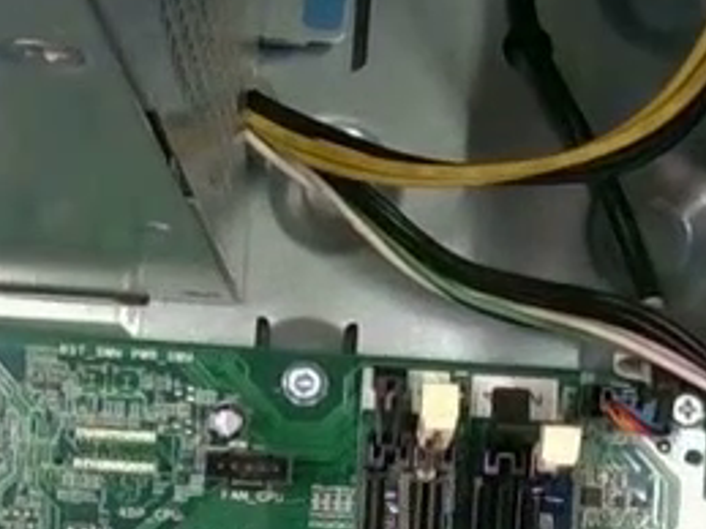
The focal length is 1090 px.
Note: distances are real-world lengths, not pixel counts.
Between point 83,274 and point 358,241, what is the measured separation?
0.057 m

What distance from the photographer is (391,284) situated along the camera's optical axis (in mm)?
214

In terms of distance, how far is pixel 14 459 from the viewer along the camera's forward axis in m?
0.197

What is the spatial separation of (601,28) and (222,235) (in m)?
0.106

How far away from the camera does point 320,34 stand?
0.734ft

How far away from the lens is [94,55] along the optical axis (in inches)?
3.02

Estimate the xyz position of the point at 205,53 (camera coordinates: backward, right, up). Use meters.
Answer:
(-0.127, -0.017, 0.024)

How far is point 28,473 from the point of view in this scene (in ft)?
0.645

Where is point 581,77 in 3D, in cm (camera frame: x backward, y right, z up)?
(-22.5, 4.6, 3.7)

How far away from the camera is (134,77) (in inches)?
3.26

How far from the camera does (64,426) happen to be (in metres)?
0.198

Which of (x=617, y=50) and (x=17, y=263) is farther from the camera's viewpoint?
(x=617, y=50)

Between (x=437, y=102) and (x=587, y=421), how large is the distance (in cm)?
7.0

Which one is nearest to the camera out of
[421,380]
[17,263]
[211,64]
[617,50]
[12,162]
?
[12,162]

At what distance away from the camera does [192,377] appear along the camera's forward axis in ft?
0.660

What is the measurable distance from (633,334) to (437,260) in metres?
0.039

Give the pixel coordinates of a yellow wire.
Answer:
(669, 94)

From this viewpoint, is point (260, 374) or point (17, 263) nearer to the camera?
point (17, 263)
